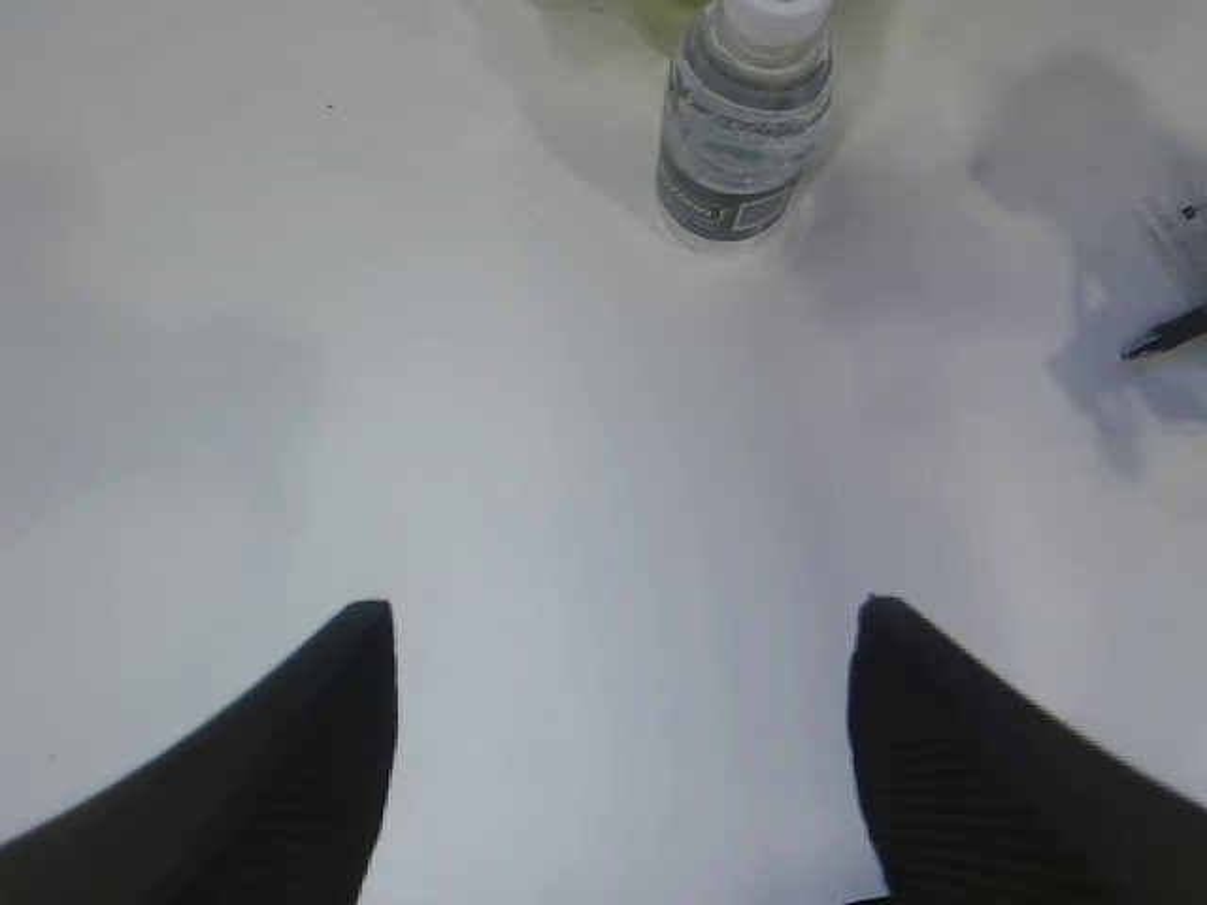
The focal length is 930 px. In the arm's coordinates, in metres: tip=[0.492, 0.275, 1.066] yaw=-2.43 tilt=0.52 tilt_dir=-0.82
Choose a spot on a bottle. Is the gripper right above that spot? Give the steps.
Bottle: at (751, 70)
Where the gripper would land: (625, 593)
Error right in the picture ≈ 0.037 m
Error up in the picture ≈ 0.166 m
Picture right, in the arm's axes = (cos(yaw), sin(yaw)) = (cos(-2.43), sin(-2.43)) = (-0.757, -0.653)
Picture up, in the arm's axes = (-sin(yaw), cos(yaw)) = (0.653, -0.757)
Move = error right * picture right + error up * picture up = 0.037 * (-0.757, -0.653) + 0.166 * (0.653, -0.757) = (0.080, -0.150) m
New position = tip + move = (0.492, 0.275) + (0.080, -0.150) = (0.572, 0.125) m
Length of the move = sqrt(0.080^2 + (-0.150)^2) = 0.170 m
Lined up (within 0.02 m)? 0.170 >= 0.02, so no
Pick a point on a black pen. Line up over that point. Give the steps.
Black pen: at (1166, 330)
Where the gripper would land: (625, 593)
Error right in the picture ≈ 0.239 m
Error up in the picture ≈ 0.120 m
Picture right, in the arm's axes = (cos(yaw), sin(yaw)) = (cos(-2.43), sin(-2.43)) = (-0.757, -0.653)
Picture up, in the arm's axes = (-sin(yaw), cos(yaw)) = (0.653, -0.757)
Move = error right * picture right + error up * picture up = 0.239 * (-0.757, -0.653) + 0.120 * (0.653, -0.757) = (-0.103, -0.247) m
New position = tip + move = (0.492, 0.275) + (-0.103, -0.247) = (0.389, 0.028) m
Length of the move = sqrt((-0.103)^2 + (-0.247)^2) = 0.268 m
Already lined up (within 0.02 m)? 0.268 >= 0.02, so no
